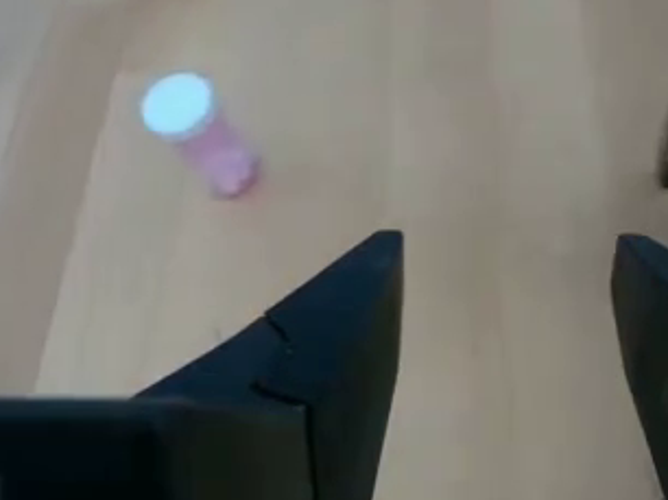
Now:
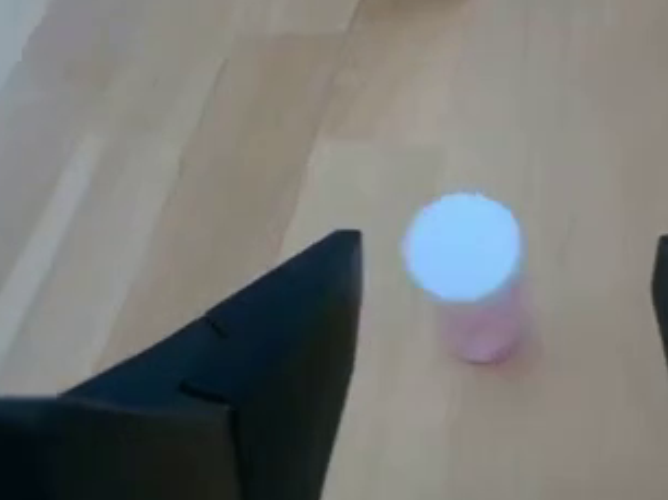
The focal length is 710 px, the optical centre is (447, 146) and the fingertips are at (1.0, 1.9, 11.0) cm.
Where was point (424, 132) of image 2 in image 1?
[191, 58]
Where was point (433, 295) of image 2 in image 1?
[159, 134]
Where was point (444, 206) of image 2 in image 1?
[169, 82]
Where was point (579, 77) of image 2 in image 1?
[298, 8]
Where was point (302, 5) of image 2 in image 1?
out of view
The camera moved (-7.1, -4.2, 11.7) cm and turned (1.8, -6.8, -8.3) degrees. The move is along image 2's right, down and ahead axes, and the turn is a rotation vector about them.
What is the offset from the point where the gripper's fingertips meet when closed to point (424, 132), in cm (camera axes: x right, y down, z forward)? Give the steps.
In image 1: (191, 58)
Lens distortion: small
Without the rotation = (191, 58) rotated by (-1.8, 6.8, 8.3) degrees = (296, 54)
Disparity in x = 296 - 424 = -128 px
Pixels from centre = 296 - 447 = -151 px
Depth = (focal length * move right - pixels from centre * move ahead) / disparity = (710 * (-7.1) - (-151) * 11.7) / (-128) = (-5041 - (-1766.7)) / (-128) = -3274.3 / (-128) = 25.6 cm
Right of the camera = (x - centre x) * depth / focal length = (424 - 447) * 25.6 / 710 = -0.8 cm
Down from the camera = (y - centre y) * depth / focal length = (132 - 146) * 25.6 / 710 = -0.5 cm
Offset = (right, down, depth) - fingertips = (-0.8, -0.5, 25.6) - (1.0, 1.9, 11.0) = (-1.8, -2.4, 14.6) cm
Between the fingers? no
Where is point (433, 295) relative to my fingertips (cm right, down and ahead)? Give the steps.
In image 1: (159, 134)
Lens distortion: small
Without the rotation = (159, 134) rotated by (-1.8, 6.8, 8.3) degrees = (256, 122)
Disparity in x = 256 - 433 = -177 px
Pixels from centre = 256 - 447 = -191 px
Depth = (focal length * move right - pixels from centre * move ahead) / disparity = (710 * (-7.1) - (-191) * 11.7) / (-177) = (-5041 - (-2234.7)) / (-177) = -2806.3 / (-177) = 15.9 cm
Right of the camera = (x - centre x) * depth / focal length = (433 - 447) * 15.9 / 710 = -0.3 cm
Down from the camera = (y - centre y) * depth / focal length = (295 - 146) * 15.9 / 710 = 3.3 cm
Offset = (right, down, depth) - fingertips = (-0.3, 3.3, 15.9) - (1.0, 1.9, 11.0) = (-1.3, 1.4, 4.9) cm
Between the fingers? no
